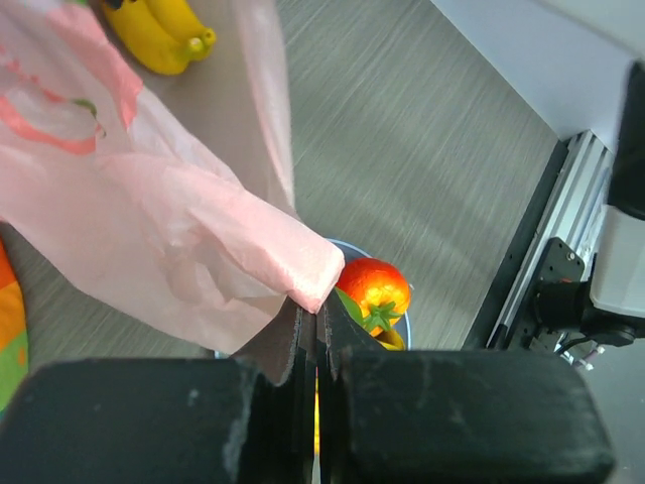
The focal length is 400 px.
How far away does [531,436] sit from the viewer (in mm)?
30

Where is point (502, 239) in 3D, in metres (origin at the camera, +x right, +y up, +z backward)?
(0.237, 0.006, -0.521)

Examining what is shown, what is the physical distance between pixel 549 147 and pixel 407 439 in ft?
2.194

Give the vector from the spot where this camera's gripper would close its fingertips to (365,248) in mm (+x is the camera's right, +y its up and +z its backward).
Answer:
(50, 13, -291)

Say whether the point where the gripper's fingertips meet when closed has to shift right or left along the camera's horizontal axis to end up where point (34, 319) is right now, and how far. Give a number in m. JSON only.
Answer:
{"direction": "left", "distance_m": 0.230}

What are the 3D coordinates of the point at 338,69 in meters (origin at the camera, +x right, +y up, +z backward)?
(0.017, 0.206, -0.465)

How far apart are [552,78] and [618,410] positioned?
1.608 feet

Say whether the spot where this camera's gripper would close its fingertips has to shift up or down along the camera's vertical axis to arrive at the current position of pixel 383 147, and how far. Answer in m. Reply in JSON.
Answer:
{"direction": "up", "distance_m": 0.133}

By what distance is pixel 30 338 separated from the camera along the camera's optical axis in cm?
31.3

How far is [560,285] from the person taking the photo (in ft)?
1.625

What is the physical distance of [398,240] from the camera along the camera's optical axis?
45.9 centimetres

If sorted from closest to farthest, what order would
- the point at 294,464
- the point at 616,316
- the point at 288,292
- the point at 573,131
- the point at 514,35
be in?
the point at 294,464, the point at 288,292, the point at 616,316, the point at 514,35, the point at 573,131

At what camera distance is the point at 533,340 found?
49.7 cm

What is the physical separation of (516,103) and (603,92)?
0.127 meters

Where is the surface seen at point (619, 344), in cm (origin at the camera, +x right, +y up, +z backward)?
(31.0, -10.5, -41.0)

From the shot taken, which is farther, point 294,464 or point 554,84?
point 554,84

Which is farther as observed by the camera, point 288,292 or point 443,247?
point 443,247

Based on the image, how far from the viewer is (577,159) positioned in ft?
1.989

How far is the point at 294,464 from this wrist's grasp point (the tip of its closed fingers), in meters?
0.082

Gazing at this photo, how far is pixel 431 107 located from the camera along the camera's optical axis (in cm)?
51.1

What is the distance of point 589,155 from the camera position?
0.617 m

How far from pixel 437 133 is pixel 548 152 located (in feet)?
0.670

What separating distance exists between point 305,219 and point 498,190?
28.3 cm

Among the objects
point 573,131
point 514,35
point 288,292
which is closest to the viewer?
point 288,292

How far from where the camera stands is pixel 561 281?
0.535m

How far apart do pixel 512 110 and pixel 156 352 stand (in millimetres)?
557

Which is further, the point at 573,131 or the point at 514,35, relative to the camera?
the point at 573,131
